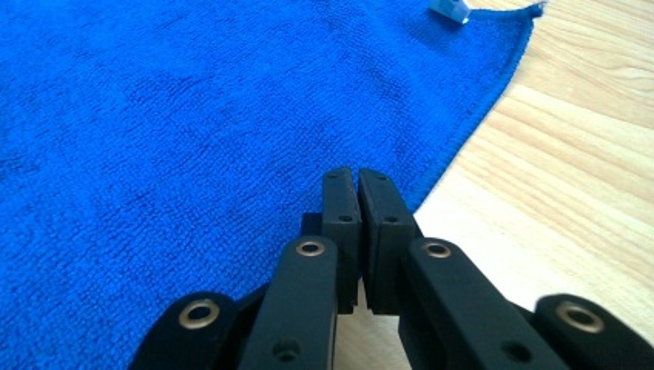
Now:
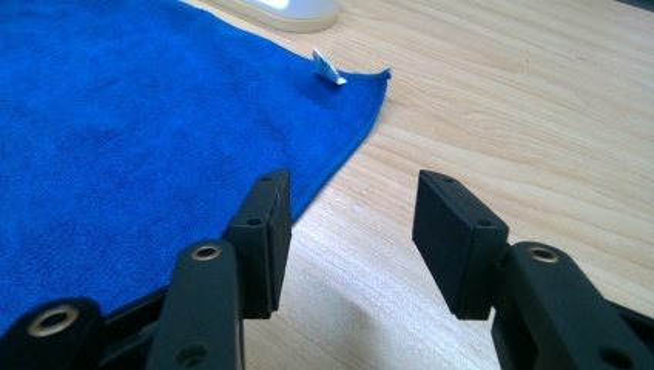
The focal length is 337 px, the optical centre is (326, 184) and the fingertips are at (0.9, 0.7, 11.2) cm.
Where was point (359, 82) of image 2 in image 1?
[487, 21]
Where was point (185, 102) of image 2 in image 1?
[270, 43]
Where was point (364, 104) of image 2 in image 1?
[495, 51]
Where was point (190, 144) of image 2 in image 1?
[281, 97]
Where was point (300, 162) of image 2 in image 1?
[422, 128]
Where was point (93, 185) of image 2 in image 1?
[170, 147]
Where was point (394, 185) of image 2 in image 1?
[522, 165]
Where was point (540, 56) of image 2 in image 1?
out of view
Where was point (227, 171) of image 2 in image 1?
[330, 136]
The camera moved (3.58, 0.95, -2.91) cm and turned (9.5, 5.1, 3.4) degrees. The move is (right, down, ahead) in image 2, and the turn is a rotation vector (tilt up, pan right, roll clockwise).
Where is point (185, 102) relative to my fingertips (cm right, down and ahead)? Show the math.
Match in image 1: (270, 43)
Lens distortion: small
Without the rotation = (270, 43) rotated by (-9.5, -5.1, -3.4) degrees = (236, 107)
Disparity in x = 236 - 185 = 51 px
Pixels from centre = 236 - 326 = -90 px
Depth = (focal length * move right - pixels from centre * move ahead) / disparity = (337 * 3.58 - (-90) * (-2.91)) / 51 = (1206.46 - 261.9) / 51 = 944.56 / 51 = 18.5 cm
Right of the camera = (x - centre x) * depth / focal length = (185 - 326) * 18.5 / 337 = -7.7 cm
Down from the camera = (y - centre y) * depth / focal length = (102 - 184) * 18.5 / 337 = -4.5 cm
From the fingertips = (right, down, depth) - fingertips = (-7.7, -4.5, 18.5) - (0.9, 0.7, 11.2) = (-8.6, -5.2, 7.3) cm
Would closing now pinch that exact spot? no
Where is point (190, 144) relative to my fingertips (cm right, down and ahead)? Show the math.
Match in image 1: (281, 97)
Lens distortion: small
Without the rotation = (281, 97) rotated by (-9.5, -5.1, -3.4) degrees = (248, 157)
Disparity in x = 248 - 190 = 58 px
Pixels from centre = 248 - 326 = -78 px
Depth = (focal length * move right - pixels from centre * move ahead) / disparity = (337 * 3.58 - (-78) * (-2.91)) / 58 = (1206.46 - 226.98) / 58 = 979.48 / 58 = 16.9 cm
Right of the camera = (x - centre x) * depth / focal length = (190 - 326) * 16.9 / 337 = -6.8 cm
Down from the camera = (y - centre y) * depth / focal length = (144 - 184) * 16.9 / 337 = -2.0 cm
From the fingertips = (right, down, depth) - fingertips = (-6.8, -2.0, 16.9) - (0.9, 0.7, 11.2) = (-7.7, -2.7, 5.7) cm
Would closing now pinch that exact spot? no
